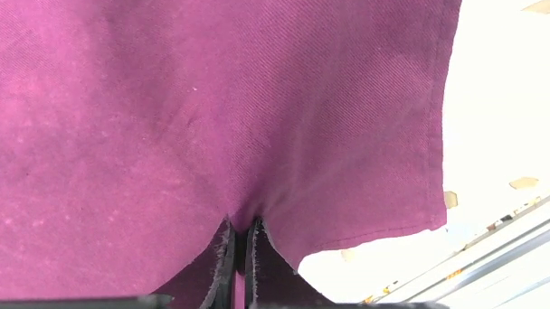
Which way should I jog the tool to line it up with the cloth at pixel <198, 80>, left or right?
left

how far away is the cloth at pixel <198, 80> from the camera in this shot
Report lengths in mm.
around 143 millimeters

